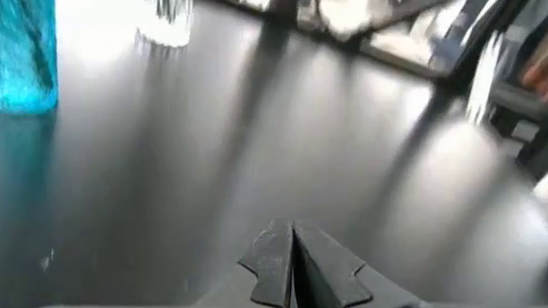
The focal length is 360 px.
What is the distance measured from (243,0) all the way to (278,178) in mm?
464

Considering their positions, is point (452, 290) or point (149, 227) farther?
point (452, 290)

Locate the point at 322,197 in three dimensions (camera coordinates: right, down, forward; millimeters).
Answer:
(42, 38, 312)

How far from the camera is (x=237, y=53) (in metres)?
0.50

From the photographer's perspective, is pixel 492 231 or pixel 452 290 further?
pixel 492 231

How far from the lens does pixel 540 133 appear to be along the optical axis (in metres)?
0.73

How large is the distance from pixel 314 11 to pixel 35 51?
1.738ft

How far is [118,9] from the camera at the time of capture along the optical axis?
0.48 m

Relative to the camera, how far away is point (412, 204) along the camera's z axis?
1.143ft

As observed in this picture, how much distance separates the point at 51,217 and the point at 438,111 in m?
0.55

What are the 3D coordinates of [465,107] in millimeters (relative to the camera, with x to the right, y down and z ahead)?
(333, -81, 643)

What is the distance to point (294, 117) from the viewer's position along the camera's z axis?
15.99 inches

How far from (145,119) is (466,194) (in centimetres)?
34.3

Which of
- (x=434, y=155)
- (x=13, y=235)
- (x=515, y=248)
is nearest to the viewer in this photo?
(x=13, y=235)

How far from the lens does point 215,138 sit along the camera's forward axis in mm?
326

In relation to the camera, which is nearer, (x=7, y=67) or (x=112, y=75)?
(x=7, y=67)

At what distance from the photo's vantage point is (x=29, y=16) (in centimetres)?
24.2

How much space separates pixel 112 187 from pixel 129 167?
25 mm

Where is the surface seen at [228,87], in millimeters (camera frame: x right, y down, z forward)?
(-52, -75, 412)

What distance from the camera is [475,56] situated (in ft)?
2.20

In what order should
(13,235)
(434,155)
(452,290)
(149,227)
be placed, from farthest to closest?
(434,155)
(452,290)
(149,227)
(13,235)

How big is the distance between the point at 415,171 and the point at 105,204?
12.42 inches

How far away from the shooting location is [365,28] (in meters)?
0.68
